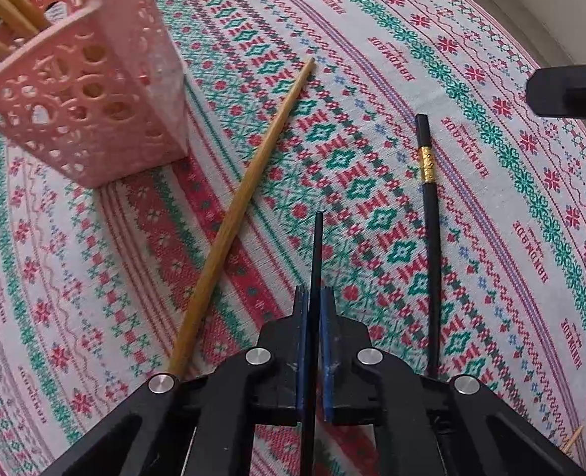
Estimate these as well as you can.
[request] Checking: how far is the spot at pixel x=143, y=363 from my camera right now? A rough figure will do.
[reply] About 133 millimetres.
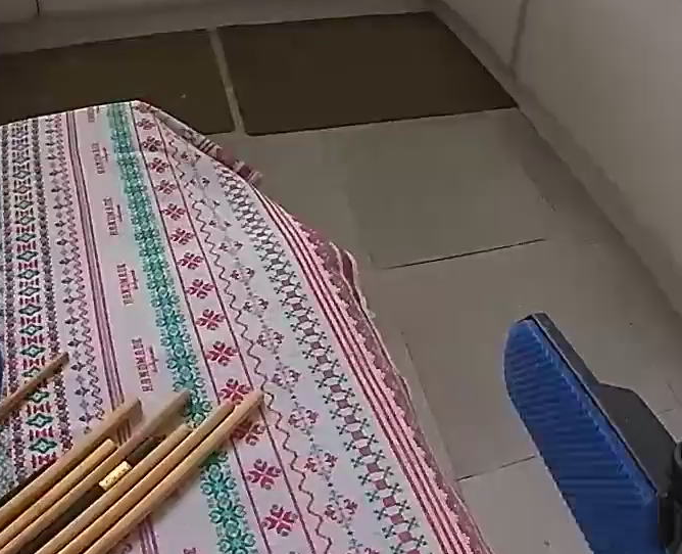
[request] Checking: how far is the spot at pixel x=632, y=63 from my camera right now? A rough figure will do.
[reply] About 701 millimetres.
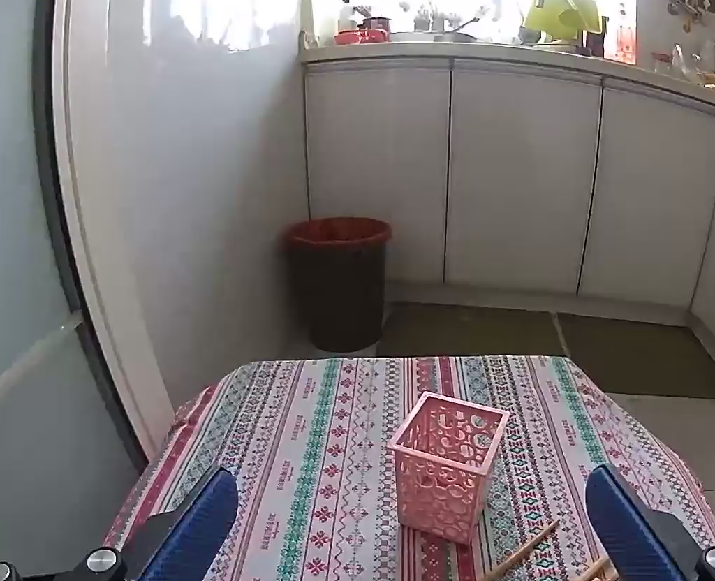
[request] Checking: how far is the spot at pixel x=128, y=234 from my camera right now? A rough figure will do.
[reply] About 561 millimetres.
